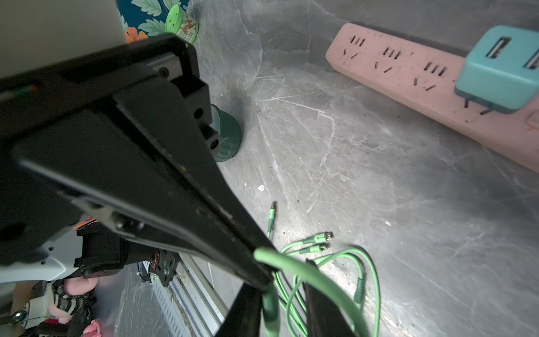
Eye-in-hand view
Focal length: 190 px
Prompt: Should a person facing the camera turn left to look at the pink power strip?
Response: yes

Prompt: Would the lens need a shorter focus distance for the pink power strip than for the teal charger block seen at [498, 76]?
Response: no

